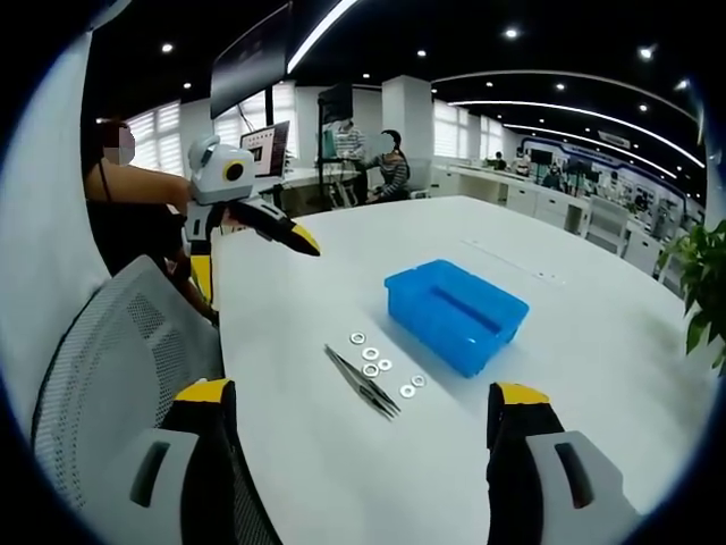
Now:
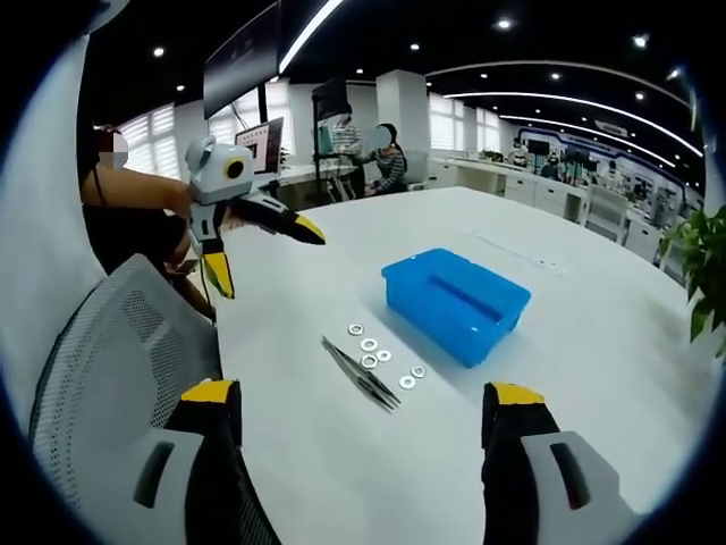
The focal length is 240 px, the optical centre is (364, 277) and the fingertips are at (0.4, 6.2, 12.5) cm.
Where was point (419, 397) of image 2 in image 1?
[418, 406]
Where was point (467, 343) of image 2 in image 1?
[466, 354]
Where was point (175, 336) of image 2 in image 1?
[177, 337]
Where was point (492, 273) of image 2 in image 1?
[492, 285]
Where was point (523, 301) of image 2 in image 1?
[521, 314]
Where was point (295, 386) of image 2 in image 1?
[297, 393]
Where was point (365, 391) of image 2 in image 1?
[366, 399]
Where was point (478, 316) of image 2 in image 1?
[477, 327]
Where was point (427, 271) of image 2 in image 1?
[428, 282]
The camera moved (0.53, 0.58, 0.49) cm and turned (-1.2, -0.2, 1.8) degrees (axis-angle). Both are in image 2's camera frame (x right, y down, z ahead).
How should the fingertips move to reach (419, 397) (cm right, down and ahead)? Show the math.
Match in image 1: (418, 406)
Lens distortion: too large to triangulate
Depth by eye ≈ 20.3 cm
Right of the camera ≈ 5.2 cm
Down from the camera ≈ 11.4 cm
From the fingertips = (right, down, depth) - fingertips = (5.2, 11.4, 20.3) - (0.4, 6.2, 12.5) = (4.8, 5.2, 7.8) cm
Would the fingertips close on that exact spot? no
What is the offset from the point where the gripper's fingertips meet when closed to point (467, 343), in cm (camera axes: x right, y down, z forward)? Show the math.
Match in image 1: (466, 354)
Lens distortion: small
Without the rotation = (466, 354) rotated by (1.2, 0.2, -1.8) degrees = (469, 345)
Parallax in x = 469 - 467 = 2 px, too small to triangulate
Depth by eye ≈ 21.7 cm
Right of the camera ≈ 10.3 cm
Down from the camera ≈ 6.6 cm
From the fingertips = (right, down, depth) - fingertips = (10.3, 6.6, 21.7) - (0.4, 6.2, 12.5) = (9.9, 0.4, 9.2) cm
Would the fingertips close on that exact spot? no
